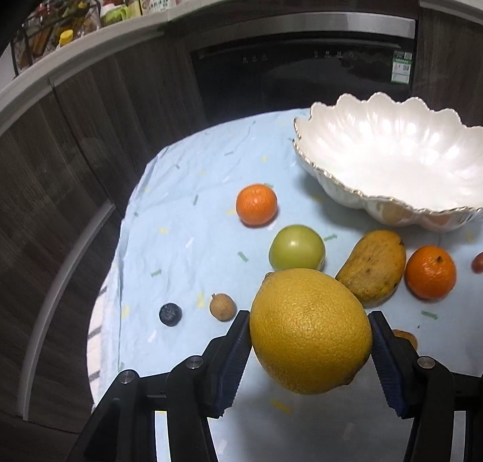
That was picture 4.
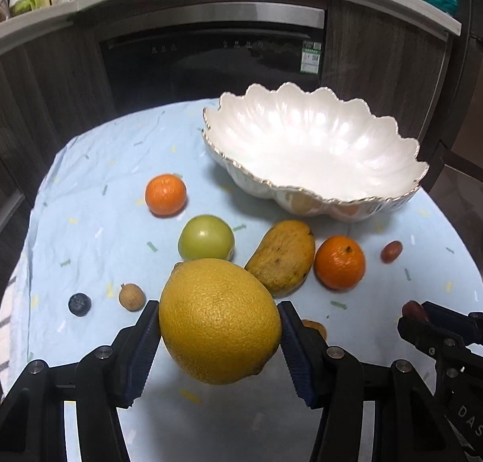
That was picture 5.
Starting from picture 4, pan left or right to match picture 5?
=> right
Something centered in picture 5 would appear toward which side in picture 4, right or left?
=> right
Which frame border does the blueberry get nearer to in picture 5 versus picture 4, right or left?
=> left
